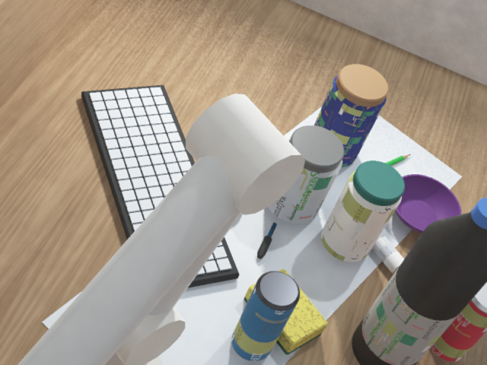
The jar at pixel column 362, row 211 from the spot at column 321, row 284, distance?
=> 126 mm
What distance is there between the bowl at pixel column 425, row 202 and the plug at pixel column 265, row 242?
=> 289 mm
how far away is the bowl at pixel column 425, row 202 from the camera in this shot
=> 1255 mm
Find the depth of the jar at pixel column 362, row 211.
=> 1060 mm
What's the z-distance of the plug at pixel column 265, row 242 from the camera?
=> 1123 mm
